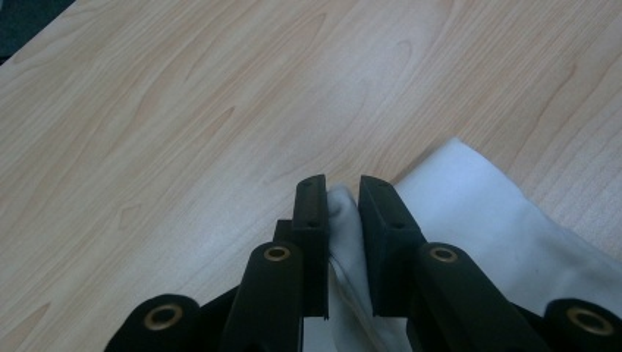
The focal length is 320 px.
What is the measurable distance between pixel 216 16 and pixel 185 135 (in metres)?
0.102

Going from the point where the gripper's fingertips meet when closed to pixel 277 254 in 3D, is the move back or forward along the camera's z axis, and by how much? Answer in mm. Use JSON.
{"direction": "back", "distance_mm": 40}

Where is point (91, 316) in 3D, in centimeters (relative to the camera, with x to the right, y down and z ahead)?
(-13.9, 8.8, 20.0)

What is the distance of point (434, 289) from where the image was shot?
6.1 cm

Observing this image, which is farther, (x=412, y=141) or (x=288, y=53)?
(x=288, y=53)

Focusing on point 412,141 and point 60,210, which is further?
point 60,210

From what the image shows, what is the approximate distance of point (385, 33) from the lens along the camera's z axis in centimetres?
22.6

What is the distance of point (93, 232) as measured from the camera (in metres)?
0.215

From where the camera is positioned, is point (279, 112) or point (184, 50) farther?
point (184, 50)

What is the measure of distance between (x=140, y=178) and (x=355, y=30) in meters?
0.186

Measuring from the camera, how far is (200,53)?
24.3 cm

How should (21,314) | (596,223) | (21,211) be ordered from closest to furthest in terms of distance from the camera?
(596,223), (21,314), (21,211)

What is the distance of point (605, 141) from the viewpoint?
18.6 centimetres

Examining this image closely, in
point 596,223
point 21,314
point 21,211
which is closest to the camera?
point 596,223

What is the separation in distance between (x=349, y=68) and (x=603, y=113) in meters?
0.157

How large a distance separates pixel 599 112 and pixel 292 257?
223 mm

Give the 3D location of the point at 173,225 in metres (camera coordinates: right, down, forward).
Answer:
(-0.090, 0.032, 0.209)

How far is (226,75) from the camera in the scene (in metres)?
0.234

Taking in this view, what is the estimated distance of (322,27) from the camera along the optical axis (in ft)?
0.770

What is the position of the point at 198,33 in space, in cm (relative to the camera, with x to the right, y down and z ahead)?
(-8.8, -11.3, 24.9)

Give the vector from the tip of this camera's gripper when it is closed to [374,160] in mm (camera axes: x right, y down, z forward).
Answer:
(31, -18, 88)

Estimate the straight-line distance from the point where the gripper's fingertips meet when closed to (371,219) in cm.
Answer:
2.7

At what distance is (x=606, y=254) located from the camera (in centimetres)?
16.6

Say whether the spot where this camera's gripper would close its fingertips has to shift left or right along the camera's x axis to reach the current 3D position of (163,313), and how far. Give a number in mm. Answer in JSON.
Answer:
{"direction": "left", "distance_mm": 36}

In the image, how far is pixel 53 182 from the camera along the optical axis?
23.1 cm

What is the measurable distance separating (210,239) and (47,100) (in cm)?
18.5

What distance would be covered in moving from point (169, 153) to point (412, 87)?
0.173m
